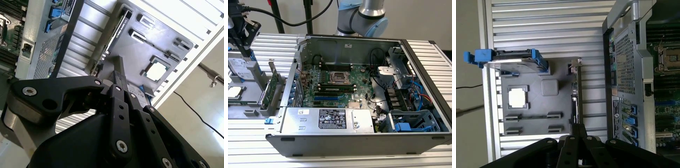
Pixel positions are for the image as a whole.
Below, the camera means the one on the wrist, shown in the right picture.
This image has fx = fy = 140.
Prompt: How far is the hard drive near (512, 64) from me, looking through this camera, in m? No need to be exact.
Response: 0.25

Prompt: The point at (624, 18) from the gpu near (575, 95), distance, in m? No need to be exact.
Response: 0.19

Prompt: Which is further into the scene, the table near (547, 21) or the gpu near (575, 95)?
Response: table

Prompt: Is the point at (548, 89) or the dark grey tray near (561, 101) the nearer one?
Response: point at (548, 89)

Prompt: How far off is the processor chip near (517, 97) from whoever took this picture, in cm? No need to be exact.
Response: 36

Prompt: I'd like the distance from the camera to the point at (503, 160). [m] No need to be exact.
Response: 0.08

